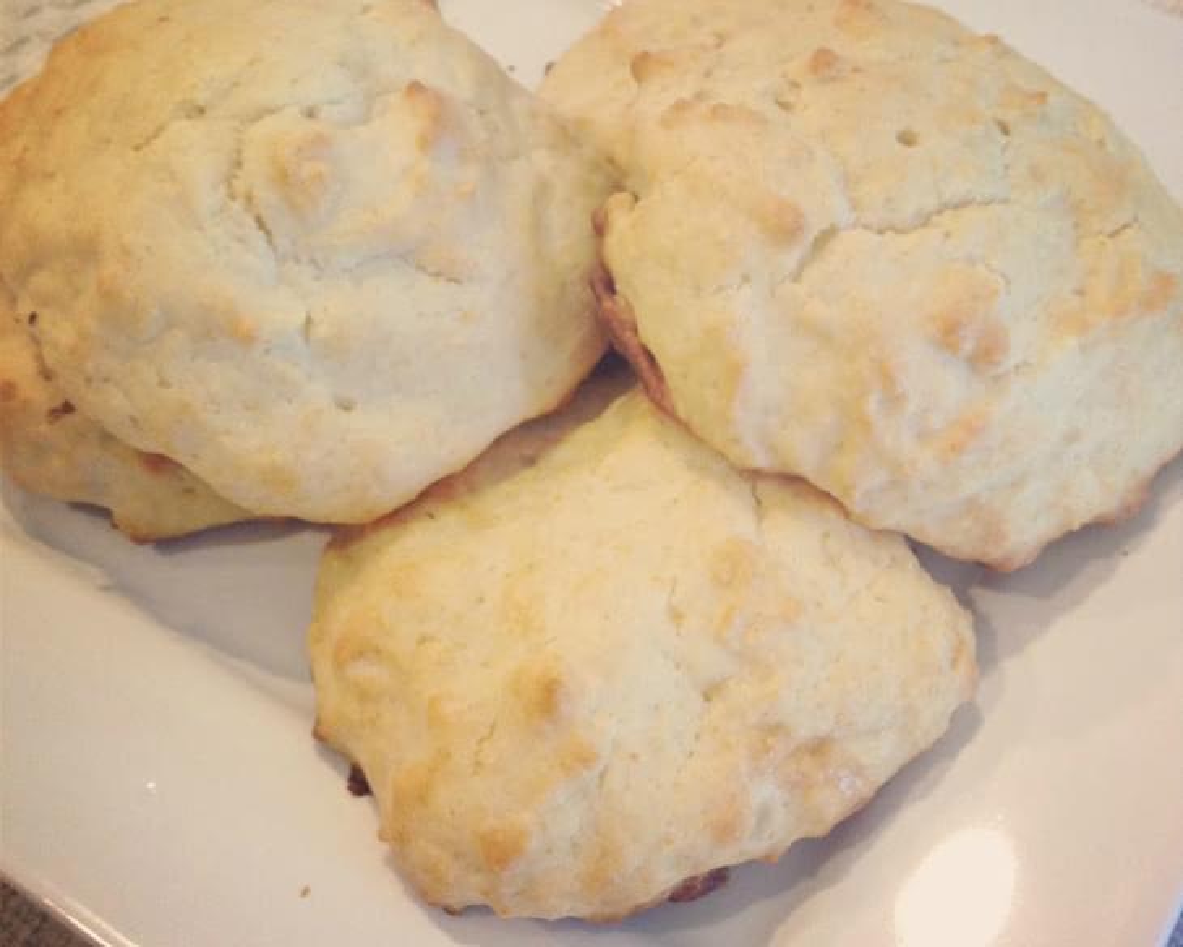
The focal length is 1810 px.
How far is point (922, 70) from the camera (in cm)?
23.5
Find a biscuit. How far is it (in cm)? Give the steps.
Position in the image: (621, 665)
Edges: (320, 689), (971, 641)
Apparent size = √((971 - 320)² + (689 - 641)²) = 653 px
Actual size ≈ 8.0 cm
Depth = focal length × actual size / apparent size = 1810 × 8.0 / 653 = 22.2 cm
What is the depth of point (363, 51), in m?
0.232
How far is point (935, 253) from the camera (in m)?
0.220
